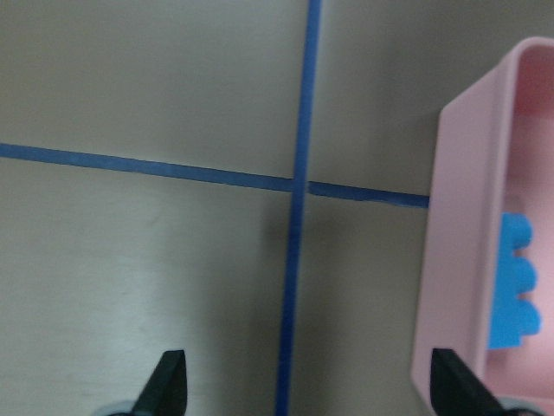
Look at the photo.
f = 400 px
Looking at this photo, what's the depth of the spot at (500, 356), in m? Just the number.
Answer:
0.312
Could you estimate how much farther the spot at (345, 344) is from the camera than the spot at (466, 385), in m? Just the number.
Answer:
0.191
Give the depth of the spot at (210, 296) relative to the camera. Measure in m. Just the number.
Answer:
0.304
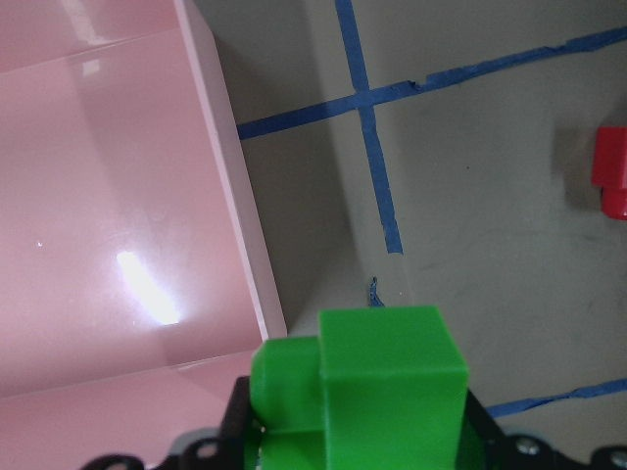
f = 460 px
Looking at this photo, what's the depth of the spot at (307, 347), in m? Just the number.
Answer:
0.128
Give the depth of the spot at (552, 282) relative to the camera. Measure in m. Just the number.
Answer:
0.317
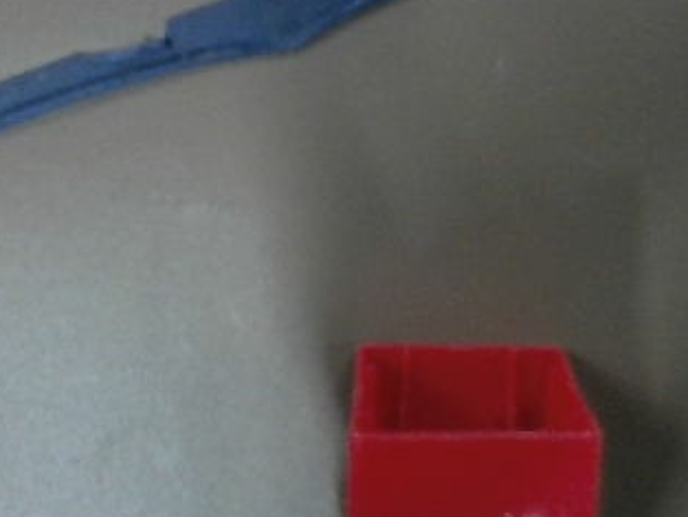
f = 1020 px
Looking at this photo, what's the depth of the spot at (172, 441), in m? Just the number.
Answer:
0.161
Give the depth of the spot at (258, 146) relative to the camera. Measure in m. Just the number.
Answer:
0.149
